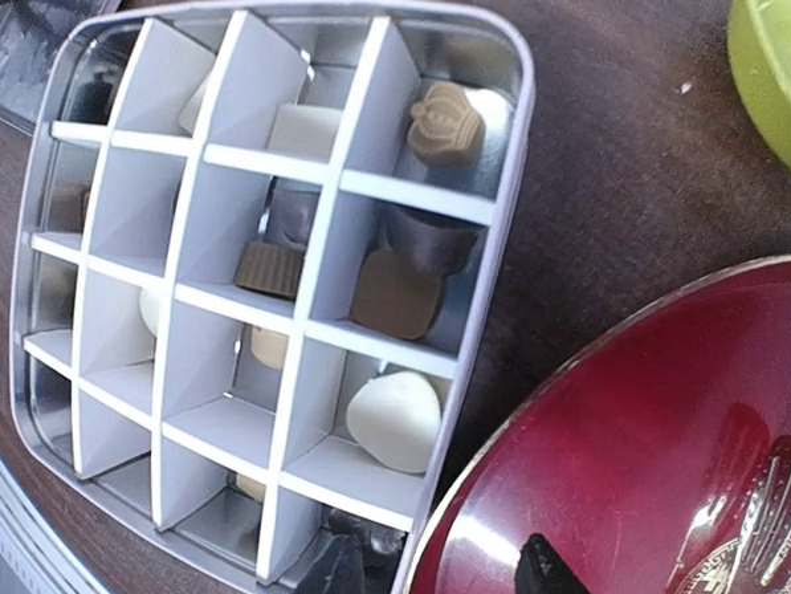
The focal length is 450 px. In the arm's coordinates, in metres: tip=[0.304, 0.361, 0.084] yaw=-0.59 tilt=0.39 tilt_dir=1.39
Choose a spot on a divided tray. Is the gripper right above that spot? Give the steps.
Divided tray: pixel (146, 199)
Where the gripper would land: (460, 481)
Offset right in the picture ≈ -0.115 m
Offset up in the picture ≈ 0.099 m
Picture right, in the arm's axes = (cos(yaw), sin(yaw)) = (cos(-0.59), sin(-0.59)) = (0.831, -0.556)
Picture up, in the arm's axes = (-sin(yaw), cos(yaw)) = (0.556, 0.831)
Move = offset right · picture right + offset up · picture up = -0.115 · (0.831, -0.556) + 0.099 · (0.556, 0.831) = (-0.041, 0.146) m
Goal = tip + move = (0.304, 0.361) + (-0.041, 0.146) = (0.263, 0.507) m
Length of the move = √((-0.041)² + 0.146²) = 0.152 m
Lined up (within 0.02 m)? 0.152 ≥ 0.02, so no
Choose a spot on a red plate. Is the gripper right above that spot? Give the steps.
Red plate: pixel (626, 463)
Where the gripper would land: (460, 481)
Offset right in the picture ≈ 0.060 m
Offset up in the picture ≈ -0.005 m, after correcting for the viewing angle (in raw pixels, the point is above the landing spot)
Picture right, in the arm's axes = (cos(yaw), sin(yaw)) = (cos(-0.59), sin(-0.59)) = (0.831, -0.556)
Picture up, in the arm's axes = (-sin(yaw), cos(yaw)) = (0.556, 0.831)
Move = offset right · picture right + offset up · picture up = 0.060 · (0.831, -0.556) + (-0.005) · (0.556, 0.831) = (0.047, -0.038) m
Goal = tip + move = (0.304, 0.361) + (0.047, -0.038) = (0.351, 0.323) m
Length of the move = √(0.047² + (-0.038)²) = 0.060 m
Lined up (within 0.02 m)? 0.060 ≥ 0.02, so no
